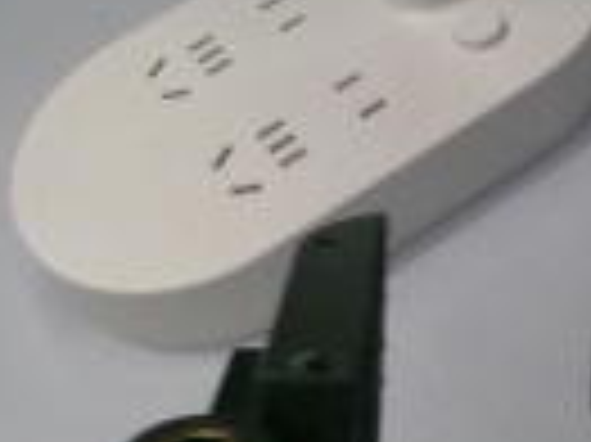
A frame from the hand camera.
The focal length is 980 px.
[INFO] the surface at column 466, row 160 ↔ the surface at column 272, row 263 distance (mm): 56
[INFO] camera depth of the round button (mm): 256
